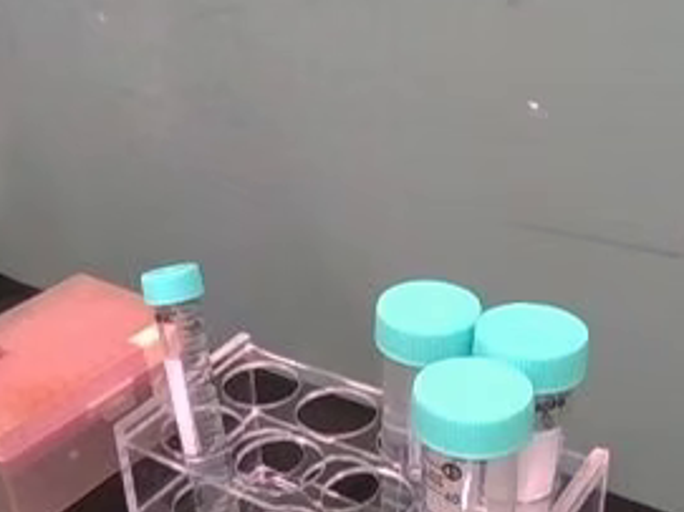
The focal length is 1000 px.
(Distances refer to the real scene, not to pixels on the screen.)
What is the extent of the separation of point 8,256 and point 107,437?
736 mm

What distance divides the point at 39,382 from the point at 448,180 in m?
0.395

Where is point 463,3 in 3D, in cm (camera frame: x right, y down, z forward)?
(7.8, -16.5, 66.8)

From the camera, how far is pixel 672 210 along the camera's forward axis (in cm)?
64.8

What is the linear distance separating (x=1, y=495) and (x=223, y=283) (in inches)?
20.61

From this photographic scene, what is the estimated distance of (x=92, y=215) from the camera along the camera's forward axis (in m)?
0.982

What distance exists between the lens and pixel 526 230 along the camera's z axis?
2.335 ft

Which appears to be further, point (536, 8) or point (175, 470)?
point (536, 8)

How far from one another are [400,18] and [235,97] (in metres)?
0.172

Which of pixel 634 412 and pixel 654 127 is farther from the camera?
pixel 634 412

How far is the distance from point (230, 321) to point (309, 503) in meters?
0.590

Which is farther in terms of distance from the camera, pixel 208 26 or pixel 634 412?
pixel 208 26

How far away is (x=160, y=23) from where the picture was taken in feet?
2.697

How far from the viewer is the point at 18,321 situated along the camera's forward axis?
457 mm

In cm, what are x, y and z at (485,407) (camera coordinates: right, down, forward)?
(3.8, 4.1, 27.0)

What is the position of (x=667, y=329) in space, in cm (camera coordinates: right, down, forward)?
(21.7, 5.0, 68.4)

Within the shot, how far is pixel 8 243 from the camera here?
3.566ft

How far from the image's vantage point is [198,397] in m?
0.349

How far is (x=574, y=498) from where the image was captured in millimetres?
312

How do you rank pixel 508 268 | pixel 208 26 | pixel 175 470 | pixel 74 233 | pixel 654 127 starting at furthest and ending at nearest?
pixel 74 233 > pixel 208 26 > pixel 508 268 > pixel 654 127 > pixel 175 470

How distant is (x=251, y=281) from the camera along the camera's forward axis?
89.1 centimetres

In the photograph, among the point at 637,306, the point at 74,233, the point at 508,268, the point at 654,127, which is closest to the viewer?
the point at 654,127

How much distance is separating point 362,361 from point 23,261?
0.445 metres
